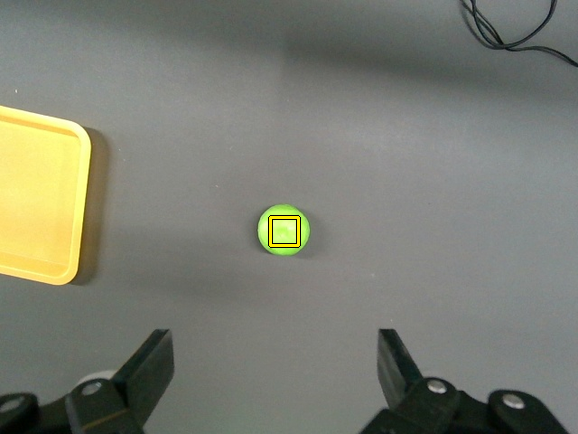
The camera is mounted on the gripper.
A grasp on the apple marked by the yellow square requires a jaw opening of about 0.08m.
